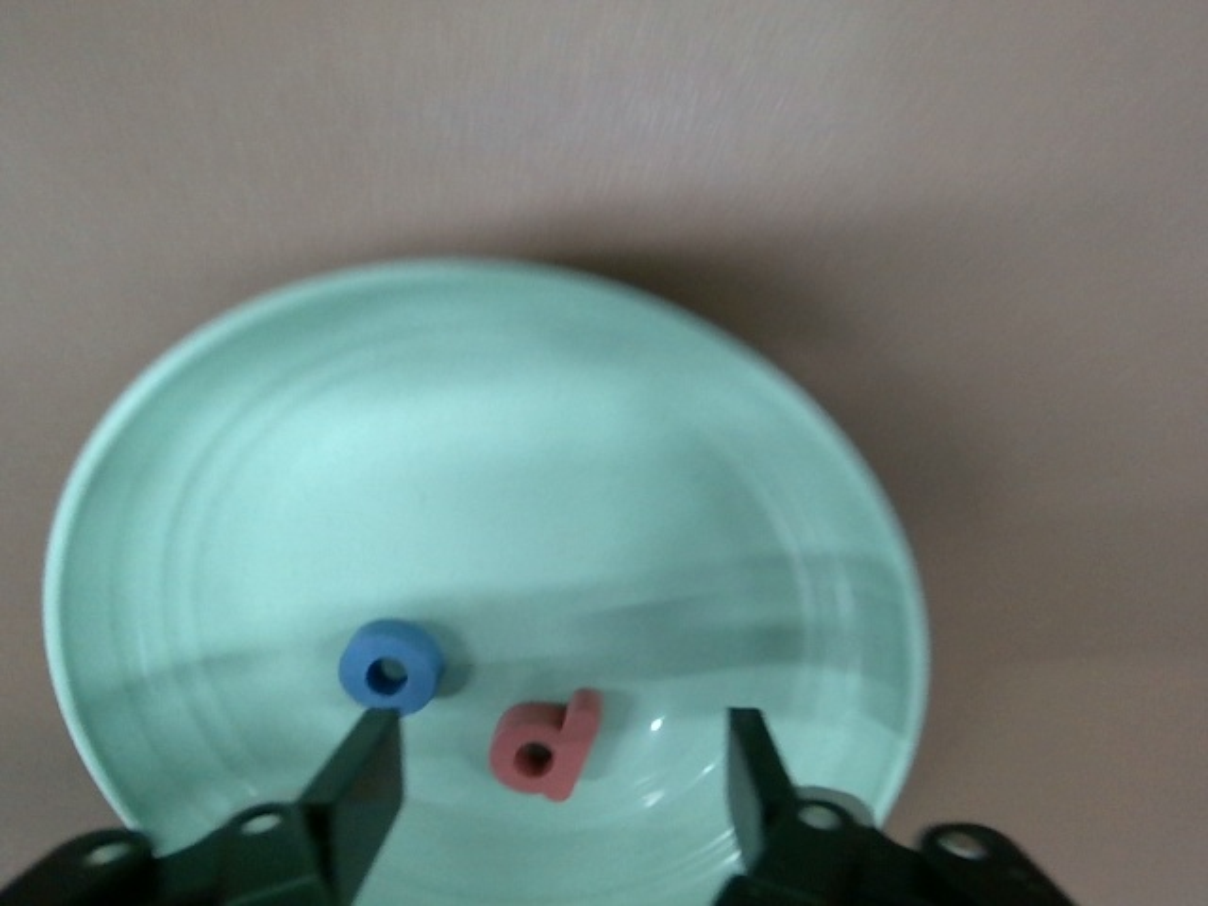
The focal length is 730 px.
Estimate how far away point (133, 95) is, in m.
0.149
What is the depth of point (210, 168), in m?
0.154
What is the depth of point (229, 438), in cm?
16.1
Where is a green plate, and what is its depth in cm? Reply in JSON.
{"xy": [491, 435], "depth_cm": 16.5}
